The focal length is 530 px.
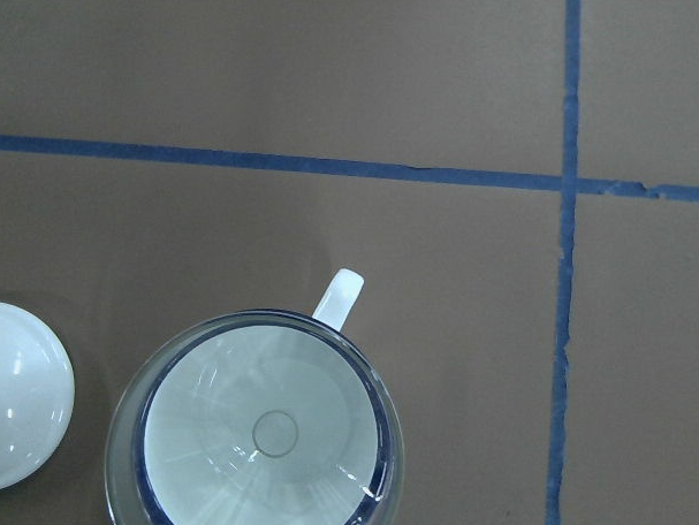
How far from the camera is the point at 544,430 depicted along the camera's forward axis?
32.3 cm

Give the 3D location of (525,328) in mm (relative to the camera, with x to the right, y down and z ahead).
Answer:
(109, 41, 328)

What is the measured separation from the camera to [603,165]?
33.7 centimetres

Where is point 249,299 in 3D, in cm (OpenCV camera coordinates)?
(-6.1, 2.3, 32.8)

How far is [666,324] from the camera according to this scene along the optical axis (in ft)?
1.080

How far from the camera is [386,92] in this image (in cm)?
33.9

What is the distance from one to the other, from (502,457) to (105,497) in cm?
23.9

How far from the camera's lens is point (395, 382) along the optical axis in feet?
1.066

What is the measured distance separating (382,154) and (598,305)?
6.44 inches

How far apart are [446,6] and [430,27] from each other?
0.018m

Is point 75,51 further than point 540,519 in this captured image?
Yes

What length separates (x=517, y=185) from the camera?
33.5 cm

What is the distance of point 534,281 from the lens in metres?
0.330

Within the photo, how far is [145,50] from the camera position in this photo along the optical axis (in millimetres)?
341

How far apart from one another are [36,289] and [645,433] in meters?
0.383

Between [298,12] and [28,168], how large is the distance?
196 millimetres

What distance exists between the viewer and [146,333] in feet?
1.072

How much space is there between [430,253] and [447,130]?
0.260 ft

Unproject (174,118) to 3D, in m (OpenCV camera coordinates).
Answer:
(-0.110, -0.091, 0.337)
